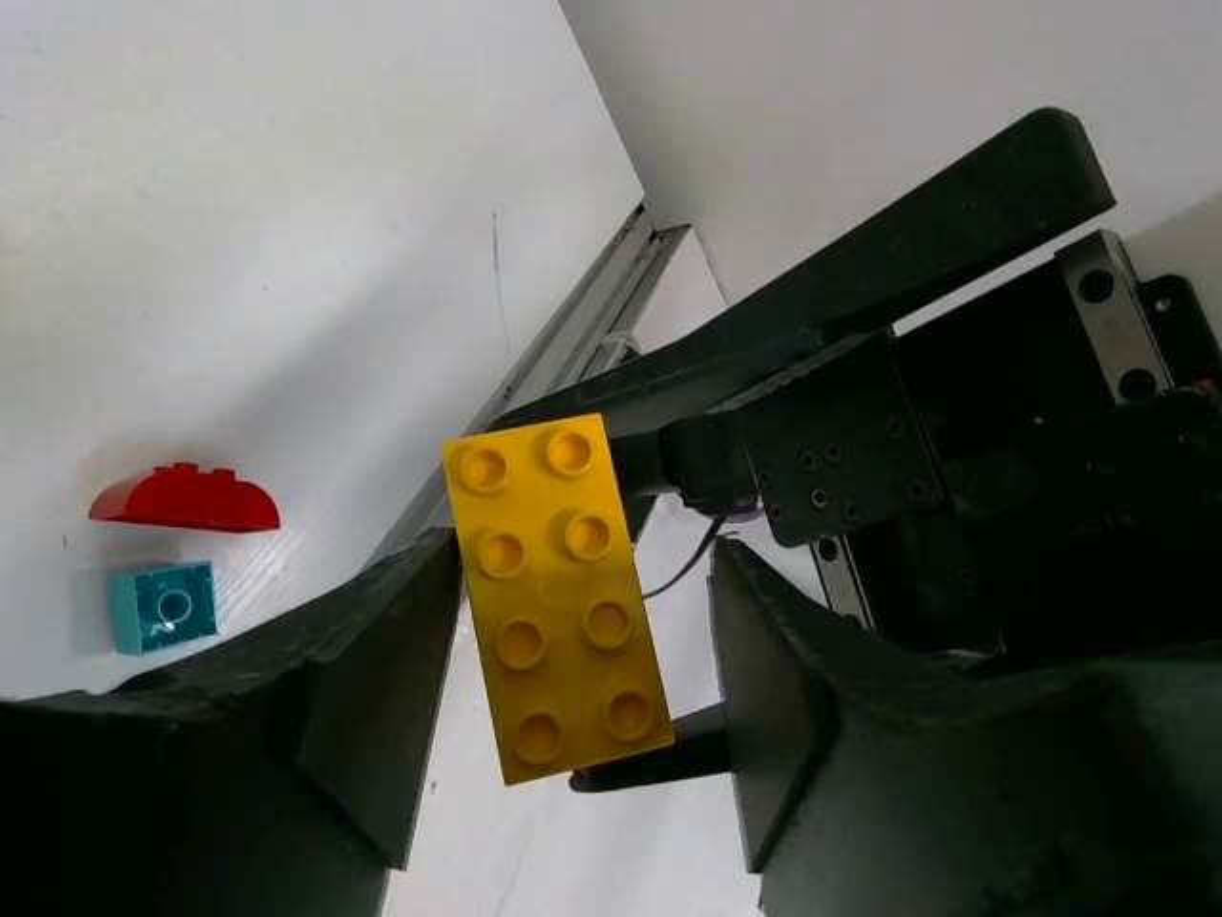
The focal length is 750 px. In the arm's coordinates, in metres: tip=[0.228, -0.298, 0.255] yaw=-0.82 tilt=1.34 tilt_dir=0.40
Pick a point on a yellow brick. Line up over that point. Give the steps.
Yellow brick: pixel (562, 629)
Spot straight below the gripper: (580, 549)
Gap right in the image ≈ -0.009 m
Gap up in the image ≈ -0.017 m
Image right, in the arm's axes = (cos(yaw), sin(yaw)) = (cos(-0.82), sin(-0.82)) = (0.682, -0.731)
Image up, in the arm's axes = (-sin(yaw), cos(yaw)) = (0.731, 0.682)
Move = gap right × image right + gap up × image up = -0.009 × (0.682, -0.731) + (-0.017) × (0.731, 0.682) = (-0.019, -0.005) m
Goal = tip + move = (0.228, -0.298) + (-0.019, -0.005) = (0.209, -0.303) m
Length of the move = √((-0.019)² + (-0.005)²) = 0.01965 m
Lined up already (within 0.02 m)? 0.01965 < 0.02, so yes
